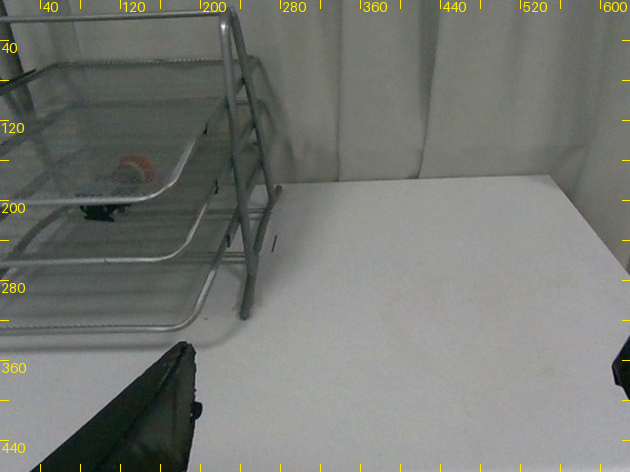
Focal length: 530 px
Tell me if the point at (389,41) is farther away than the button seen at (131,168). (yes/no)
Yes
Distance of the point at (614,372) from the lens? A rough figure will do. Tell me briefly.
Depth: 4 inches.
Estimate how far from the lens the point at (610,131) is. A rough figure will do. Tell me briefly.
About 25 inches from the camera.
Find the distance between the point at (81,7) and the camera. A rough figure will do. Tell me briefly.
It's 24 inches away.
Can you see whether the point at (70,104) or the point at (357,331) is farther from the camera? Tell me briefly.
The point at (70,104), by depth.
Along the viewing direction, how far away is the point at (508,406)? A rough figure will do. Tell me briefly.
About 16 inches.
